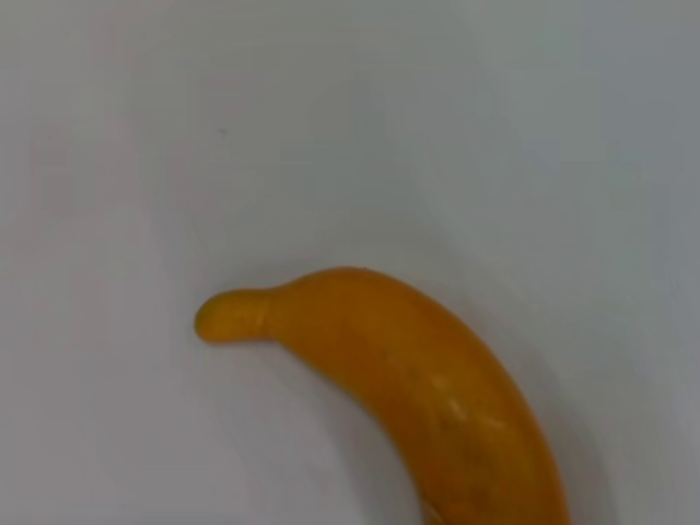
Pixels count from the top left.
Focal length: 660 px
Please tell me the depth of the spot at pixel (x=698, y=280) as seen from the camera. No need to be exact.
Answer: 21 centimetres
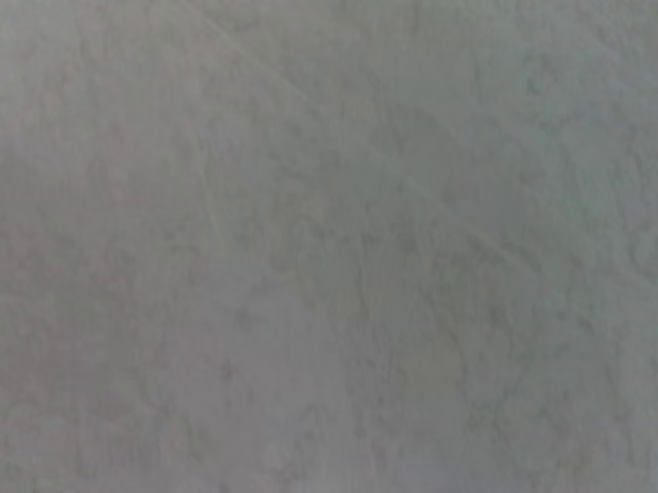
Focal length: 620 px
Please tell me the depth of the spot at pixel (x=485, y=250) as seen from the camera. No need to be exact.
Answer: 57 centimetres
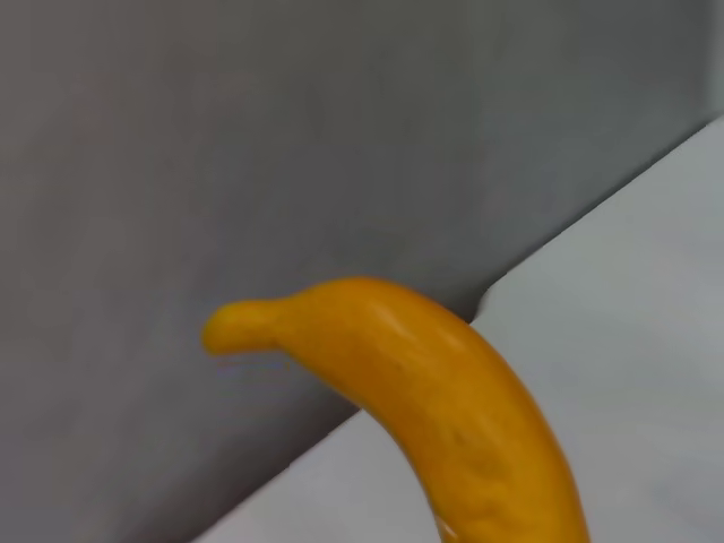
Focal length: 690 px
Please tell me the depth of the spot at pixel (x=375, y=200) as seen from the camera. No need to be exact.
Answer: 62 centimetres
